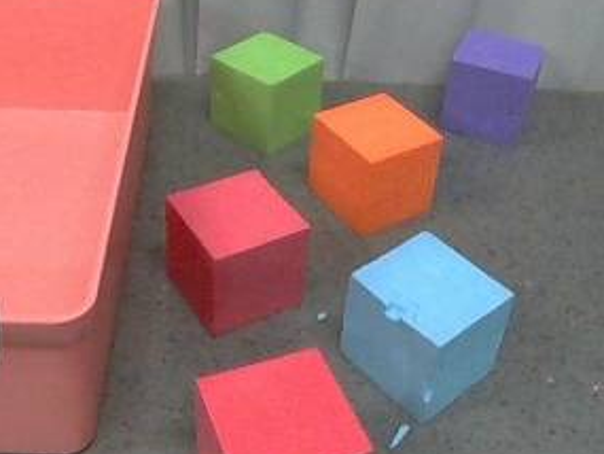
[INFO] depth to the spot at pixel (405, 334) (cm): 42.2
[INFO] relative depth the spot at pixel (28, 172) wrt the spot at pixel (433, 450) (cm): 15.2
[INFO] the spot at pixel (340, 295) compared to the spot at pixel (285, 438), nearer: spot at pixel (285, 438)
